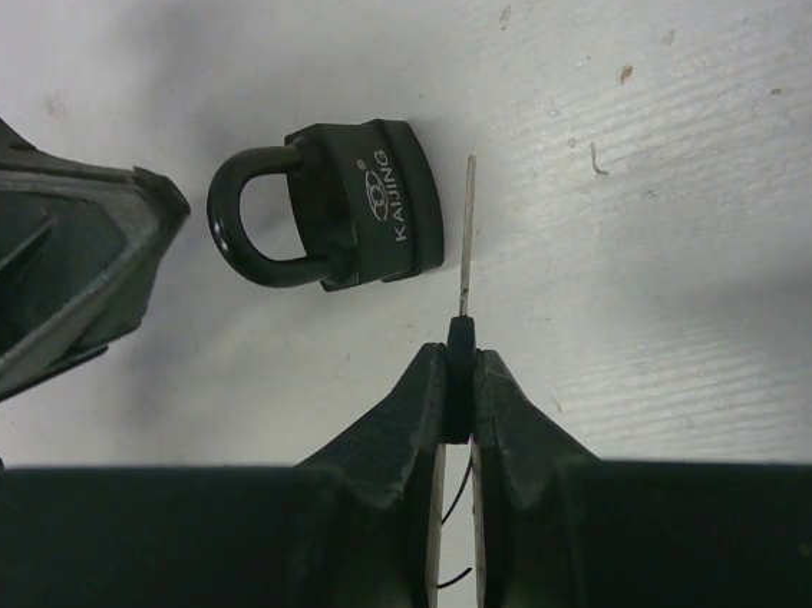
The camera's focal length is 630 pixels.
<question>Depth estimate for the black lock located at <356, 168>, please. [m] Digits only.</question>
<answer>0.203</answer>
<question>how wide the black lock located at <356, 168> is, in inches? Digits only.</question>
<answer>2.1</answer>
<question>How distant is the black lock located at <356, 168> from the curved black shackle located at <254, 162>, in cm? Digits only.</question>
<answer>3.4</answer>
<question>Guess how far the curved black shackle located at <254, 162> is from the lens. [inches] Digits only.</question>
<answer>7.1</answer>
